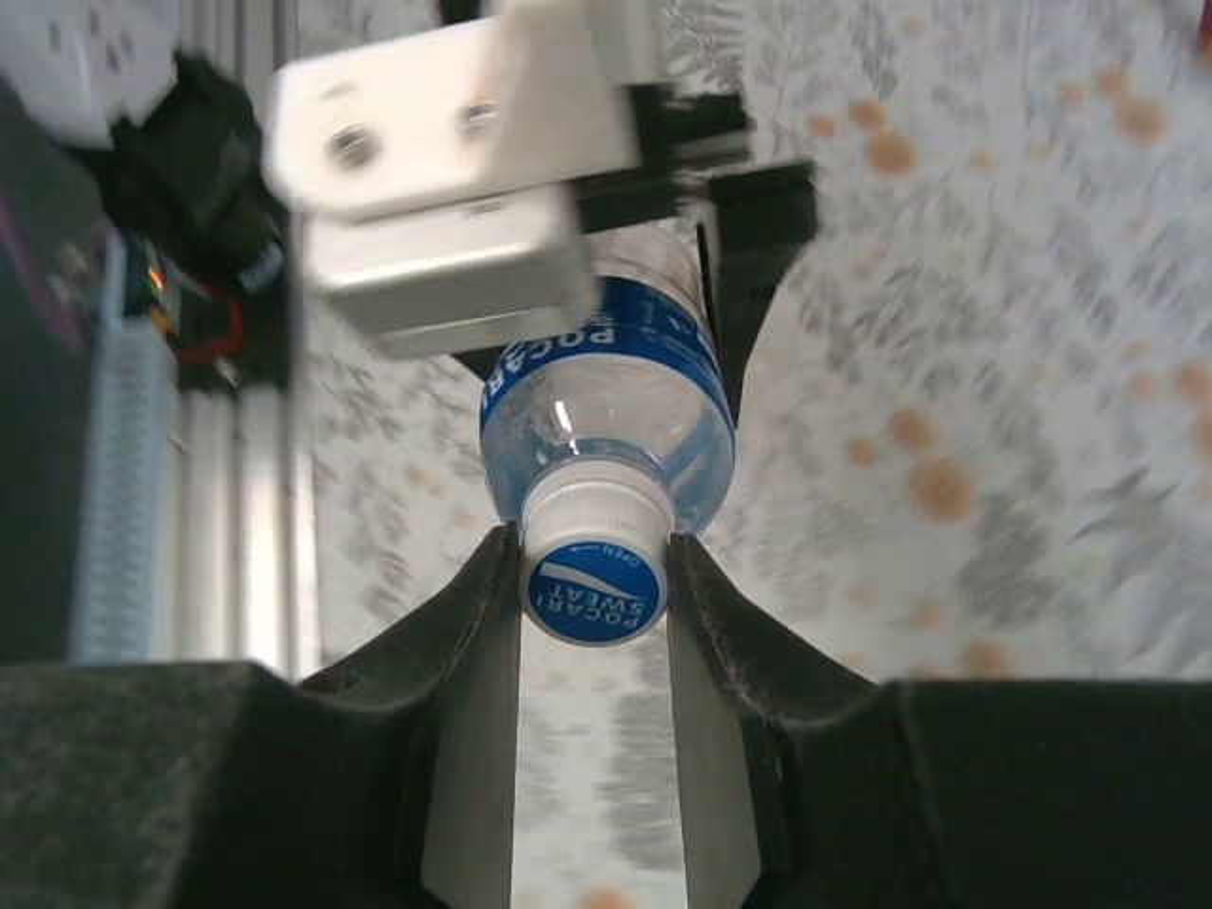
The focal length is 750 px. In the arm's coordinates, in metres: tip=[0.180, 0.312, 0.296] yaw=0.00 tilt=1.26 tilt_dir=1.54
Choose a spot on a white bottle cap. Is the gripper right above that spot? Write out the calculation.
White bottle cap: at (595, 550)
Spot straight below the gripper: (601, 547)
Gap right in the image ≈ -0.002 m
Gap up in the image ≈ -0.004 m
Image right, in the arm's axes = (cos(yaw), sin(yaw)) = (cos(0.00), sin(0.00)) = (1.000, 0.000)
Image up, in the arm's axes = (-sin(yaw), cos(yaw)) = (0.000, 1.000)
Move = gap right * image right + gap up * image up = -0.002 * (1.000, 0.000) + (-0.004) * (0.000, 1.000) = (-0.002, -0.004) m
Goal = tip + move = (0.180, 0.312) + (-0.002, -0.004) = (0.178, 0.308) m
Length of the move = sqrt((-0.002)^2 + (-0.004)^2) = 0.004 m
Lined up (within 0.02 m)? 0.004 < 0.02, so yes
